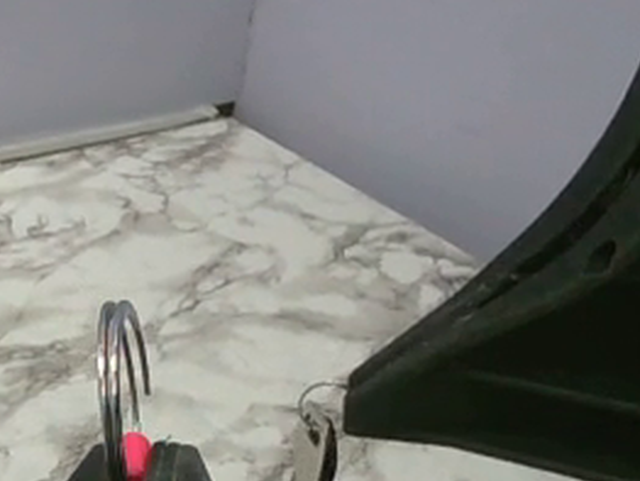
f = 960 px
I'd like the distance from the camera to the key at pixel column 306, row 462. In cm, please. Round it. I'd say 27cm.
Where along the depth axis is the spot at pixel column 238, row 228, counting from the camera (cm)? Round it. Maybe 77cm.
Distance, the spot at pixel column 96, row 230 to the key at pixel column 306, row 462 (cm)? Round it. Straight line: 47cm.
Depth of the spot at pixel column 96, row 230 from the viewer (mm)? Roughly 710mm from the viewpoint.
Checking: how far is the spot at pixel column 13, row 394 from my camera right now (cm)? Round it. Approximately 53cm.
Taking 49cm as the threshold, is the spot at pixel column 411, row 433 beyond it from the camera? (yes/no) no
